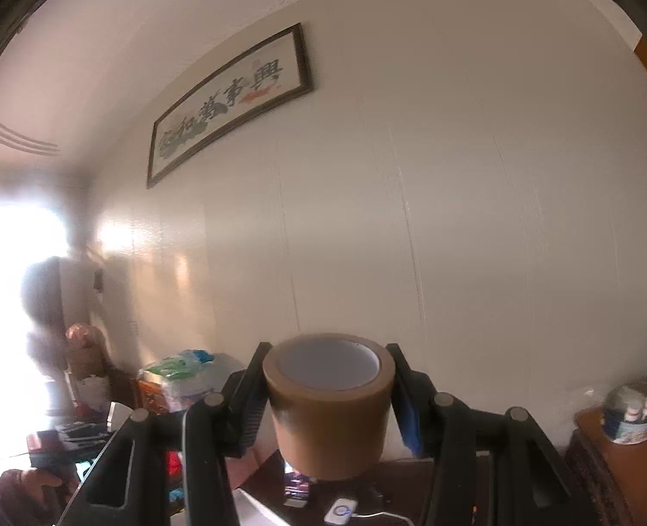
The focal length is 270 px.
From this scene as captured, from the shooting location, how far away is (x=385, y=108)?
0.733 meters

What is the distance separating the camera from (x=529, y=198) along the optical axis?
0.561 meters

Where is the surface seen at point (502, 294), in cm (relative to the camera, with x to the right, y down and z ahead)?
(48.5, 8.0, 59.8)

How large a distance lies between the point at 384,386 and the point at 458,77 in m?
0.944

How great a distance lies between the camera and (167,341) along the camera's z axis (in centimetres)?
117.5

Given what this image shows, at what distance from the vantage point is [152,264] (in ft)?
4.052

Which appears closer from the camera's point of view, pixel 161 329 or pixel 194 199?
pixel 194 199

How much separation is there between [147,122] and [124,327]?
1.450 m

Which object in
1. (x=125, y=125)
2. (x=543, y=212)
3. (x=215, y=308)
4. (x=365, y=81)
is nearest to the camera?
(x=543, y=212)

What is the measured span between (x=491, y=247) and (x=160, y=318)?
4.859 ft

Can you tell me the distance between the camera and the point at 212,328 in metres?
1.022

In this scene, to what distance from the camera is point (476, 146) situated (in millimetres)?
622

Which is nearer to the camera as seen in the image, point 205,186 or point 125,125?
point 205,186

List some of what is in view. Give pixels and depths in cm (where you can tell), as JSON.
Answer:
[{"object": "table", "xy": [417, 474], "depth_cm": 55.2}, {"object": "phone", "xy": [297, 487], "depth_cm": 53.6}, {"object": "white charger", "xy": [341, 509]}]

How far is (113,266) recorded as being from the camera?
151.0 centimetres

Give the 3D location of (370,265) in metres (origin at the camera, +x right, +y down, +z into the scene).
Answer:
(0.136, 0.006, 0.759)

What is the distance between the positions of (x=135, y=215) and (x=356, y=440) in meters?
1.786

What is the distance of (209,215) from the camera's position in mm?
1036
